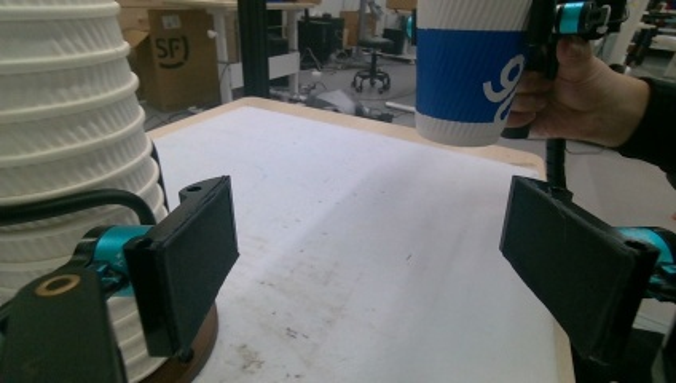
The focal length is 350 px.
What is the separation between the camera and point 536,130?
0.305 m

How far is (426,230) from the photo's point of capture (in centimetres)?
33.8

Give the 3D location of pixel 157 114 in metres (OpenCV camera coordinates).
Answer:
(-1.280, -0.546, 2.432)

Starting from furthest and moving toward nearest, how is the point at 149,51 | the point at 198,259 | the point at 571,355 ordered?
the point at 149,51 → the point at 571,355 → the point at 198,259

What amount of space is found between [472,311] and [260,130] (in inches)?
16.29

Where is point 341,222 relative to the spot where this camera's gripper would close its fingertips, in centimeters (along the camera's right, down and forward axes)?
(-0.6, 2.3, 22.9)

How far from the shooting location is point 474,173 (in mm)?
455

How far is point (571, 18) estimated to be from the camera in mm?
183

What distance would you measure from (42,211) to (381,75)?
3.447 meters

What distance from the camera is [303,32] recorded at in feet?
11.766

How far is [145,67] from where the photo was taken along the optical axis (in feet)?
7.881

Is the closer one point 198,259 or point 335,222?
point 198,259

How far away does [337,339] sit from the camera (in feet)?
0.750

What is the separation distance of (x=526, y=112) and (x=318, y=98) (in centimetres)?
192.1

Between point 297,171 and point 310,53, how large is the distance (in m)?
3.537

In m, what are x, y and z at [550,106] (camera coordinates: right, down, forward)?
(0.179, -0.072, 0.290)

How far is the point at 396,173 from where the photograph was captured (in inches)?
17.46

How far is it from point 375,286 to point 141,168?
0.609 ft

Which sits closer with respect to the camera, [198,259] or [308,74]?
[198,259]

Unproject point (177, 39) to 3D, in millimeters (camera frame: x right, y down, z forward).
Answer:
(-1076, -1021, 2305)

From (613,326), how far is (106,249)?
0.104 metres

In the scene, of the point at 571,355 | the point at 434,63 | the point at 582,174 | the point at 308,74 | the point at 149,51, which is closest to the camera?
the point at 434,63

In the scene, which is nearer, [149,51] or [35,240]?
[35,240]

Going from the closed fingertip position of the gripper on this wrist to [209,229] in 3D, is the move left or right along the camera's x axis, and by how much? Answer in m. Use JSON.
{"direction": "left", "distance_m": 0.042}

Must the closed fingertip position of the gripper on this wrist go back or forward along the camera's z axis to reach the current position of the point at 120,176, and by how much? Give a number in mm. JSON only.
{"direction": "forward", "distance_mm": 27}

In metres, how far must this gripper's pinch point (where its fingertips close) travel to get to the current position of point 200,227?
0.053

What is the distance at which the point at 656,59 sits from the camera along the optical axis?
3227mm
